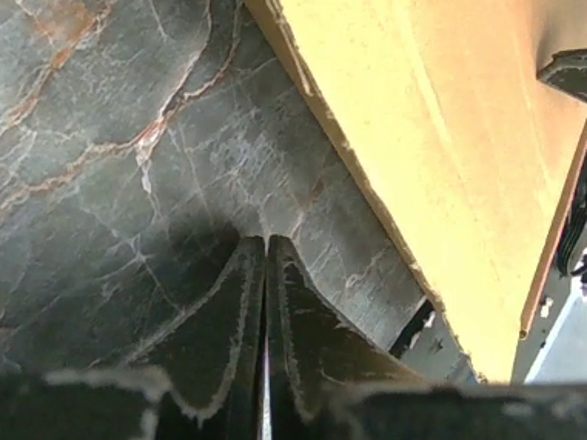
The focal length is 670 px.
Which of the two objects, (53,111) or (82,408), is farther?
(53,111)

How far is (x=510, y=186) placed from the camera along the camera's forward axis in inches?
7.91

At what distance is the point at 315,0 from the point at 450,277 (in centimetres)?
8.9

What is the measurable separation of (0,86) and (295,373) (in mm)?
60

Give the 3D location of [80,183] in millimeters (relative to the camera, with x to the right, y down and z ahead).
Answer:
(-36, -6, 112)

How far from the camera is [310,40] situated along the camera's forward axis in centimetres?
10.6

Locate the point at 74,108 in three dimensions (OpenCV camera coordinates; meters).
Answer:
(-0.036, -0.018, 0.108)

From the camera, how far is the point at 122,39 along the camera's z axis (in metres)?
0.11

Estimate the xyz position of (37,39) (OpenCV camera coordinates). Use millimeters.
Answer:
(-39, -28, 99)

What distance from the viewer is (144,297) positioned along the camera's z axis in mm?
130

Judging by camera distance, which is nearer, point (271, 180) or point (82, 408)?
point (82, 408)

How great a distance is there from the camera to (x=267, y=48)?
0.473ft

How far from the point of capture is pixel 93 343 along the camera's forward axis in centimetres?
12.2

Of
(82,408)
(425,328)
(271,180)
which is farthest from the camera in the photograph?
(425,328)

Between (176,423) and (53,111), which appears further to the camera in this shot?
(53,111)

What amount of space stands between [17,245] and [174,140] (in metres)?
0.04

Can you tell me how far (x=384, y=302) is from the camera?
0.22 meters

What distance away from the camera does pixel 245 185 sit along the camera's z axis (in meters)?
0.15

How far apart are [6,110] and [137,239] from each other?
3.7 cm

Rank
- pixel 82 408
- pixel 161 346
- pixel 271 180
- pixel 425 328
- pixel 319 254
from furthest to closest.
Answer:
1. pixel 425 328
2. pixel 319 254
3. pixel 271 180
4. pixel 161 346
5. pixel 82 408

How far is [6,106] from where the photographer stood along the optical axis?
3.84 inches
